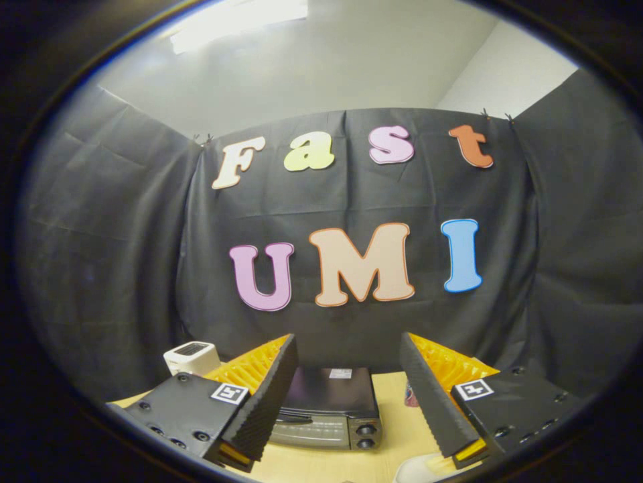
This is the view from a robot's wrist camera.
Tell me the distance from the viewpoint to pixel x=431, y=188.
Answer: I'd say 77.2 cm.
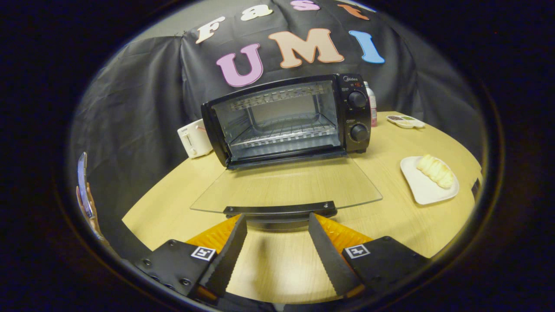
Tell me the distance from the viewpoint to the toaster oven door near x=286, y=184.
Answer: I'd say 27.4 cm.
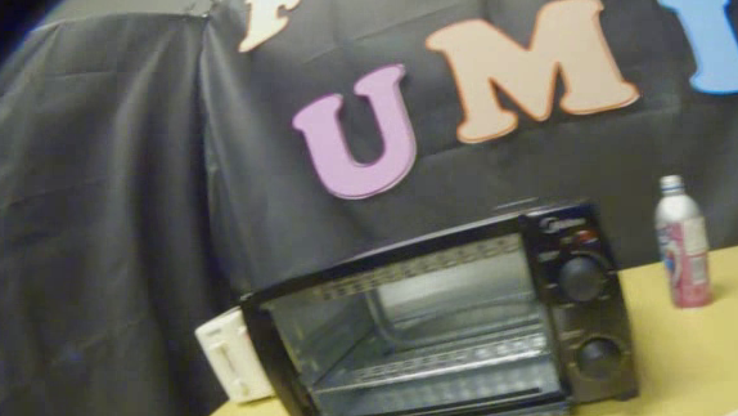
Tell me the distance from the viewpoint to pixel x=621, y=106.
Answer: I'd say 70.1 cm.
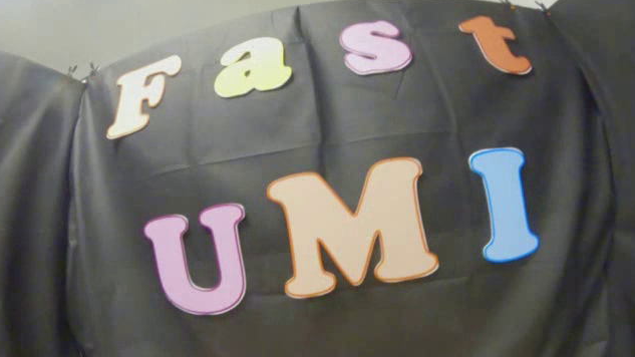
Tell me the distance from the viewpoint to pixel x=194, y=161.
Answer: I'd say 87.0 cm.
